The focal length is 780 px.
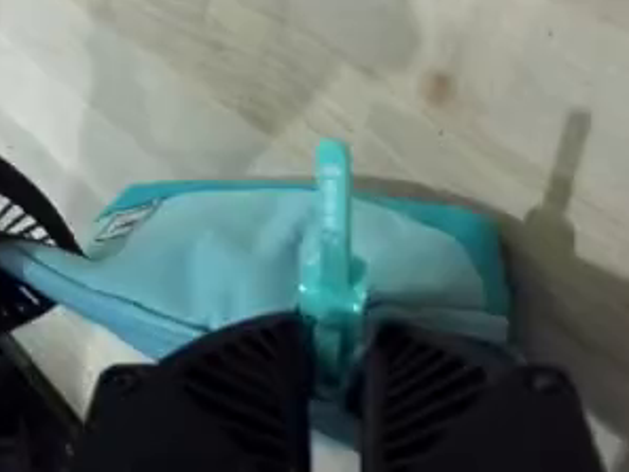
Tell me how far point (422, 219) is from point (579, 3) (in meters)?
0.077

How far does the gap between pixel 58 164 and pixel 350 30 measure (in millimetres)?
234

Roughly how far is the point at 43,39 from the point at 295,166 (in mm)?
204

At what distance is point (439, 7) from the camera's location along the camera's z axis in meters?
0.258

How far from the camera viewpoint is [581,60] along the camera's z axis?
0.746 feet

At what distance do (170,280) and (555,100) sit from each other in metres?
0.131

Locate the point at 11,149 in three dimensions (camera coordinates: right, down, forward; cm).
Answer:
(-18.9, -5.4, 48.9)

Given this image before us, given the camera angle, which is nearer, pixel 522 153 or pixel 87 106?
pixel 522 153

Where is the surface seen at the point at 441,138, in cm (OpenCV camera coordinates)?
(4.4, -3.3, 26.6)

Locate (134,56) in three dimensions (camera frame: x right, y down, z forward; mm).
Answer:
(-87, -87, 381)

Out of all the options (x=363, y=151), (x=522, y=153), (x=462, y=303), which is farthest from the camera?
(x=363, y=151)

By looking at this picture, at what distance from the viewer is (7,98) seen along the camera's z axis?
48.2 centimetres

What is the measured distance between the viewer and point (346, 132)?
0.967ft

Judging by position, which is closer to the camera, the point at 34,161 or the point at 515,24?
the point at 515,24

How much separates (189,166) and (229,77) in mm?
51

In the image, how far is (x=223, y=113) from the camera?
1.122 ft

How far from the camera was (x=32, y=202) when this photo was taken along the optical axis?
313mm

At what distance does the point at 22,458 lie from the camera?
521mm

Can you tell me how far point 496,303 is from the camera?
22.8 centimetres

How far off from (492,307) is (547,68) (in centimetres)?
7.5

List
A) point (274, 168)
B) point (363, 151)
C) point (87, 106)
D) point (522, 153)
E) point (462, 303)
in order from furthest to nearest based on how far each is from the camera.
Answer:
point (87, 106), point (274, 168), point (363, 151), point (522, 153), point (462, 303)

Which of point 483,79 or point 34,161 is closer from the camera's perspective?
point 483,79

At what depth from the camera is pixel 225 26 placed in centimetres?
33.2
